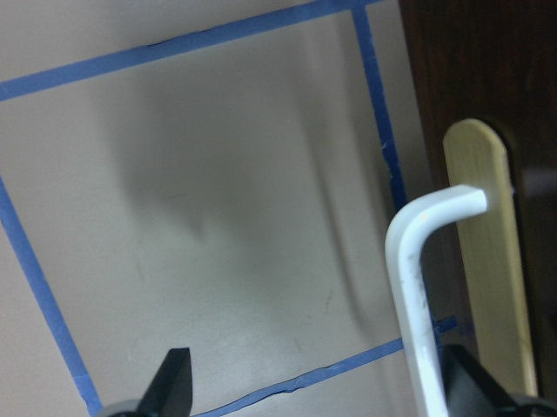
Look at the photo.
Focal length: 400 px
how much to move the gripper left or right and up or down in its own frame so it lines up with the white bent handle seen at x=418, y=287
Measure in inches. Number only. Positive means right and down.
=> (1.8, -1.0)
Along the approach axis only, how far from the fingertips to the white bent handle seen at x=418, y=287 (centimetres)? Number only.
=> 1.1
